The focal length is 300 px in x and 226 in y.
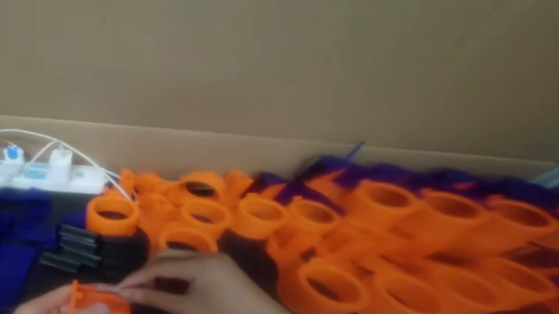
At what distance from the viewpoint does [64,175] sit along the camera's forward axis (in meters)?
0.371

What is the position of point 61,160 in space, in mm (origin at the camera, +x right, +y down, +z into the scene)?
(-280, -9, 366)

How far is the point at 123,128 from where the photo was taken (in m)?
0.516

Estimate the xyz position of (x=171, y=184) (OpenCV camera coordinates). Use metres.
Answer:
(-0.138, 0.047, 0.453)

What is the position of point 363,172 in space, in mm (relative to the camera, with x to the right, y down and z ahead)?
(117, 37, 618)

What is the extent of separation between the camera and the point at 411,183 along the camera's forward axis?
620mm

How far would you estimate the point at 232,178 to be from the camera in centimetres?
53.6

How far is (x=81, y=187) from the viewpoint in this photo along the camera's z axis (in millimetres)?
406

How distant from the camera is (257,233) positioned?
496 mm

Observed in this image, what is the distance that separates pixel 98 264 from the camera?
0.297m

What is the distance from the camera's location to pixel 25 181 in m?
0.352

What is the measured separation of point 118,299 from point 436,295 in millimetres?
372

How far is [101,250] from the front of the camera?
1.027 ft
